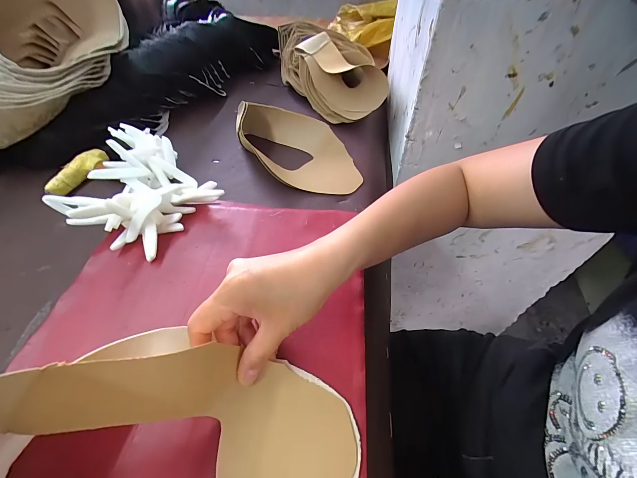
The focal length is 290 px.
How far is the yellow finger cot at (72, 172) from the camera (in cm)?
43.4
